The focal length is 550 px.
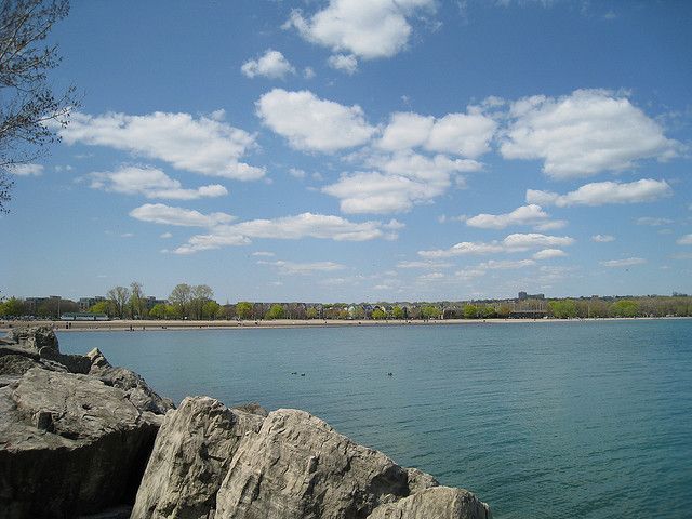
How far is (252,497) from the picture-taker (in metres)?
8.14

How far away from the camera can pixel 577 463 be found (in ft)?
63.7

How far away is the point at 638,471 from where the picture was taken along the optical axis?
18.5 metres

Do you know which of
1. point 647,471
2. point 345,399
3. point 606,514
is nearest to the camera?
point 606,514

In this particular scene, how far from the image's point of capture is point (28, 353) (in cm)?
1652

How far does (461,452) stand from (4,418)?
51.8 ft

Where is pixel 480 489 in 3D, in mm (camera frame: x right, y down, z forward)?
(4044, 6903, 16562)

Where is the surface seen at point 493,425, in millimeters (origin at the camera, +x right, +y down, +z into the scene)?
(6877, 7733, 25688)

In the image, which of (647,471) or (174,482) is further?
(647,471)

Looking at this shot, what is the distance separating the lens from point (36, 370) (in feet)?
37.6

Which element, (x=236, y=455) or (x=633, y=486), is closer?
(x=236, y=455)

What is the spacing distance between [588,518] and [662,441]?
10.7 m

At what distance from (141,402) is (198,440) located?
4.20 meters

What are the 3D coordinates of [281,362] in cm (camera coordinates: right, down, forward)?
(-740, 1188, 6344)

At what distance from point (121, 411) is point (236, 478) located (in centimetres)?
348

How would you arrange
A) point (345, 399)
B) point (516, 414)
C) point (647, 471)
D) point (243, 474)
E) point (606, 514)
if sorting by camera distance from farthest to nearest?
point (345, 399), point (516, 414), point (647, 471), point (606, 514), point (243, 474)

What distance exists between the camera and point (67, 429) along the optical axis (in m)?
9.52

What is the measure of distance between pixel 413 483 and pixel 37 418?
6511 mm

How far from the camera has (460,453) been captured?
20.5 m

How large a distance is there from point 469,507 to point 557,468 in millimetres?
13105

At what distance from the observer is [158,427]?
1094 cm

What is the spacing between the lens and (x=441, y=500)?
741 centimetres

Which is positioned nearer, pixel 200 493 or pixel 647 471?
pixel 200 493
